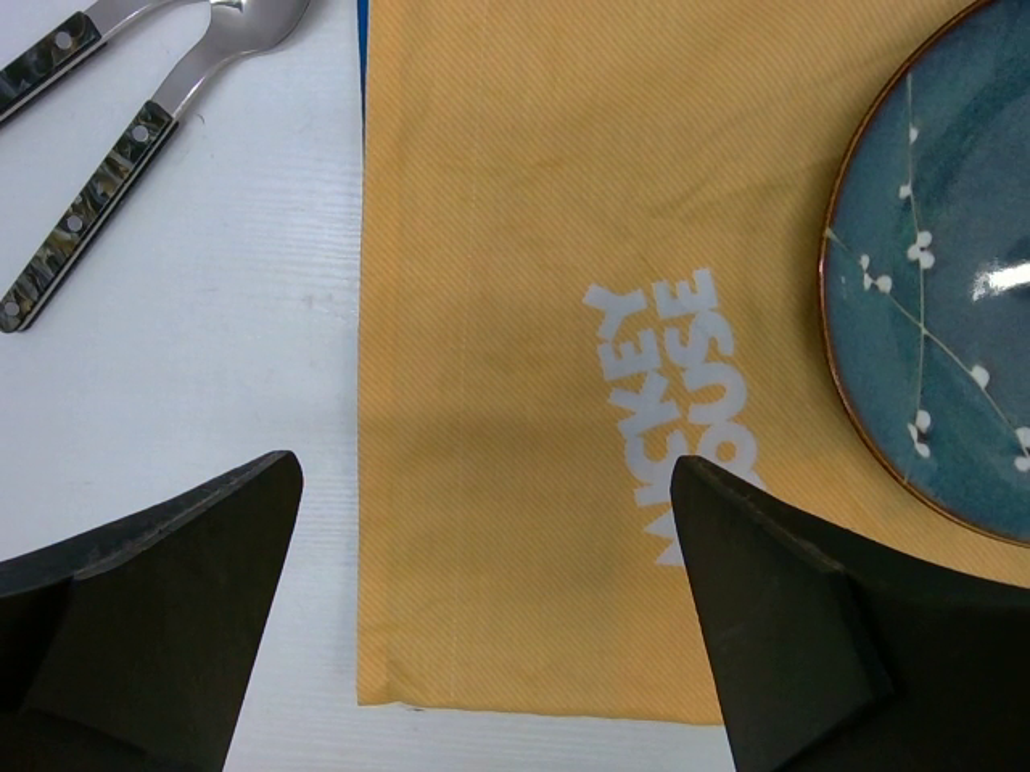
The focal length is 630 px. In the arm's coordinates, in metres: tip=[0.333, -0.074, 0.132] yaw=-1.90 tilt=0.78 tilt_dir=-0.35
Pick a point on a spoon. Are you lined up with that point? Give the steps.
Spoon: at (245, 28)
Where the gripper would land if lowered vertically: (492, 410)
Error right in the image ≈ -0.095 m
Error up in the image ≈ 0.149 m
Image right, in the arm's axes = (cos(yaw), sin(yaw)) = (cos(-1.90), sin(-1.90)) = (-0.323, -0.946)
Image up, in the arm's axes = (-sin(yaw), cos(yaw)) = (0.946, -0.323)
Move = error right * image right + error up * image up = -0.095 * (-0.323, -0.946) + 0.149 * (0.946, -0.323) = (0.172, 0.042) m
Goal = tip + move = (0.333, -0.074) + (0.172, 0.042) = (0.505, -0.032) m
Length of the move = sqrt(0.172^2 + 0.042^2) = 0.177 m
Lined up (within 0.02 m)? 0.177 >= 0.02, so no
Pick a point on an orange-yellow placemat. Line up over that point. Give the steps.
Orange-yellow placemat: at (602, 172)
Where the gripper would land if lowered vertically: (492, 410)
Error right in the image ≈ 0.043 m
Error up in the image ≈ 0.093 m
Image right, in the arm's axes = (cos(yaw), sin(yaw)) = (cos(-1.90), sin(-1.90)) = (-0.323, -0.946)
Image up, in the arm's axes = (-sin(yaw), cos(yaw)) = (0.946, -0.323)
Move = error right * image right + error up * image up = 0.043 * (-0.323, -0.946) + 0.093 * (0.946, -0.323) = (0.074, -0.071) m
Goal = tip + move = (0.333, -0.074) + (0.074, -0.071) = (0.407, -0.145) m
Length of the move = sqrt(0.074^2 + (-0.071)^2) = 0.103 m
Lined up before the move (within 0.02 m)? 0.103 >= 0.02, so no
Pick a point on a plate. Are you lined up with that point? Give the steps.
Plate: at (924, 266)
Where the gripper would land if lowered vertically: (492, 410)
Error right in the image ≈ 0.167 m
Error up in the image ≈ 0.057 m
Image right, in the arm's axes = (cos(yaw), sin(yaw)) = (cos(-1.90), sin(-1.90)) = (-0.323, -0.946)
Image up, in the arm's axes = (-sin(yaw), cos(yaw)) = (0.946, -0.323)
Move = error right * image right + error up * image up = 0.167 * (-0.323, -0.946) + 0.057 * (0.946, -0.323) = (0.000, -0.176) m
Goal = tip + move = (0.333, -0.074) + (0.000, -0.176) = (0.333, -0.250) m
Length of the move = sqrt(0.000^2 + (-0.176)^2) = 0.176 m
Lined up (within 0.02 m)? 0.176 >= 0.02, so no
